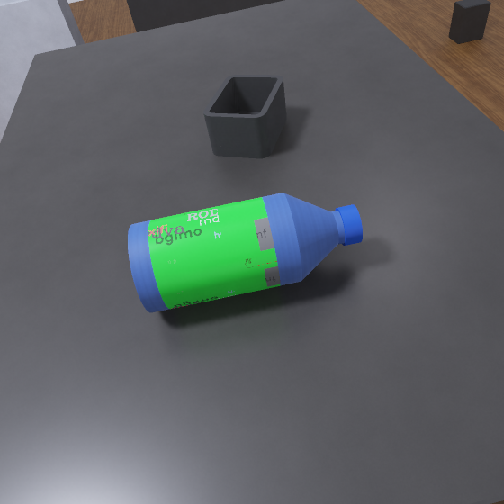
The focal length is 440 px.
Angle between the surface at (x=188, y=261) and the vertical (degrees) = 43 degrees
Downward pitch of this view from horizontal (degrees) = 47 degrees
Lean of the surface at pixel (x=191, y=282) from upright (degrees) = 17 degrees
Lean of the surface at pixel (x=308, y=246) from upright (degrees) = 24 degrees
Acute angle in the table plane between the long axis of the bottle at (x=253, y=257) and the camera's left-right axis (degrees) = 9 degrees
